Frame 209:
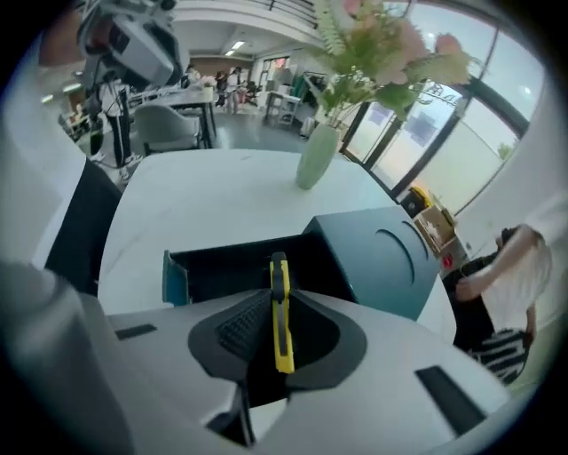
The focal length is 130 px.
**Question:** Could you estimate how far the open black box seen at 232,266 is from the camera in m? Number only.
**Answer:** 0.14

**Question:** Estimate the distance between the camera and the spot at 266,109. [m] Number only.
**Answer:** 2.86

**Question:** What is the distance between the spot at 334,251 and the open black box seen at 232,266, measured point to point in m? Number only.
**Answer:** 0.11

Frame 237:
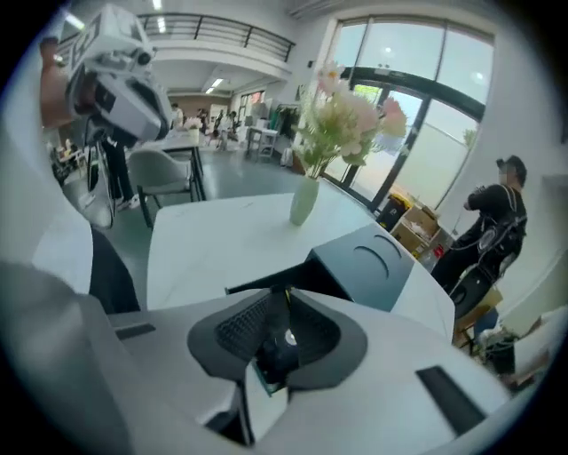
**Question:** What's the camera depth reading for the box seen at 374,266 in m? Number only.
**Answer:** 0.22

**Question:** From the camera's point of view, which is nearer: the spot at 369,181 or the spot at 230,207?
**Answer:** spot at 230,207

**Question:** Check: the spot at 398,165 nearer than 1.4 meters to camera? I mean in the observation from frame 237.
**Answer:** No.

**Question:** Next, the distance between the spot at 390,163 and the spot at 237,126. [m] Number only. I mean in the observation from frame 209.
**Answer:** 3.12

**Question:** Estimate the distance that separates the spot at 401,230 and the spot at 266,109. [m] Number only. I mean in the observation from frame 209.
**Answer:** 4.06

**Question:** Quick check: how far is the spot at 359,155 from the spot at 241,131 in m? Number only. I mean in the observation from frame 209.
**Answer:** 2.53

